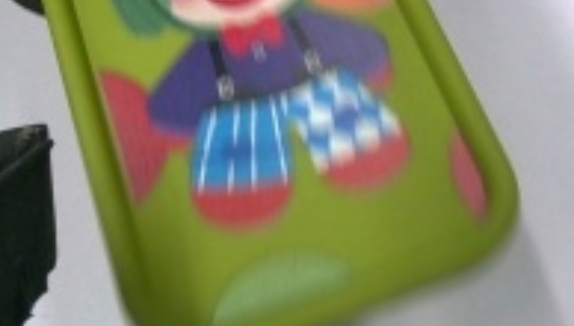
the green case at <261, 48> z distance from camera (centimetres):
12.4
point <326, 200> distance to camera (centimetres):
11.6
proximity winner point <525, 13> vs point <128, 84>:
point <128, 84>
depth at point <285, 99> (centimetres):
12.1
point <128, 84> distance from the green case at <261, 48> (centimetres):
2.6
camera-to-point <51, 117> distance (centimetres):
19.1
